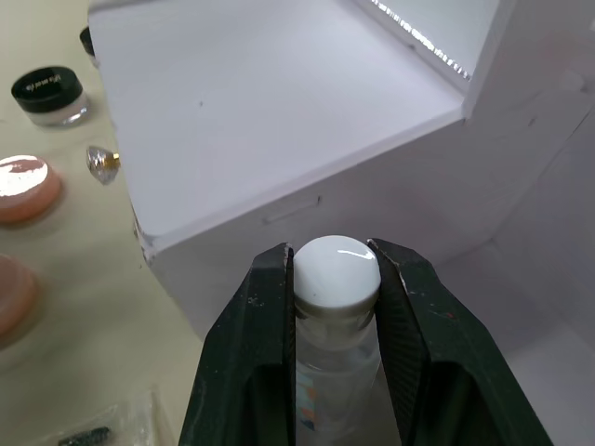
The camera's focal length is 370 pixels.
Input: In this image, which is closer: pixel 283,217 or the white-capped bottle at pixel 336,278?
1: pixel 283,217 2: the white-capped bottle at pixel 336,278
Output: 2
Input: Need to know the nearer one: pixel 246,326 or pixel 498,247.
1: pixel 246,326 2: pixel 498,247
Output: 1
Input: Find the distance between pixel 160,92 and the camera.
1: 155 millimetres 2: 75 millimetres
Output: 1
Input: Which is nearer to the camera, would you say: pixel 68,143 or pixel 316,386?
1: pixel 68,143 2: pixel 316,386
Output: 2
